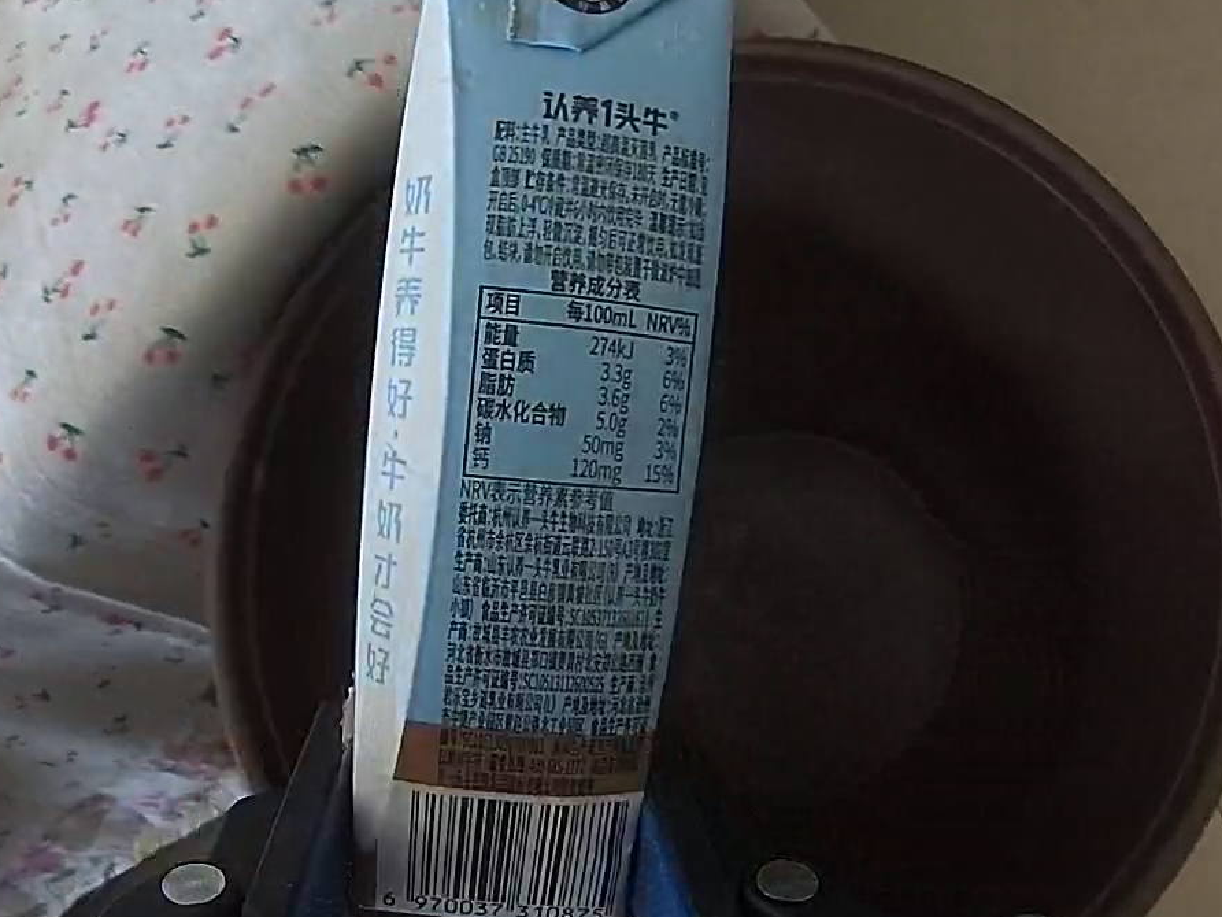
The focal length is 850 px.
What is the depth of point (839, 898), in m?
0.074
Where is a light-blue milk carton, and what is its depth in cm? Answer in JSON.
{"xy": [555, 396], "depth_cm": 8.6}
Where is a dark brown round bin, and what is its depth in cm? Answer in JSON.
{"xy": [966, 506], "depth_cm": 32.9}
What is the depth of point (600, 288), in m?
0.085
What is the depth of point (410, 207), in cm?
8.4
